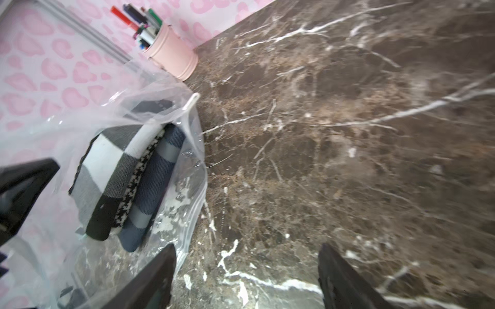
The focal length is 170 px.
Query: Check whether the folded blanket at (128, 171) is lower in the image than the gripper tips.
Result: No.
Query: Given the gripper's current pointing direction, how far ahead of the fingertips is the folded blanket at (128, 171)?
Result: About 0.211 meters, forward only.
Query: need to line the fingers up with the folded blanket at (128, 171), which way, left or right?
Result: For the folded blanket at (128, 171), it's left.
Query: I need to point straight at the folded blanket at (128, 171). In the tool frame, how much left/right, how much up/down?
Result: Move the gripper 0.220 meters to the left and 0.081 meters down.
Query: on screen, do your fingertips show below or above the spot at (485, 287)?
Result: In the picture, the fingertips are above the spot at (485, 287).
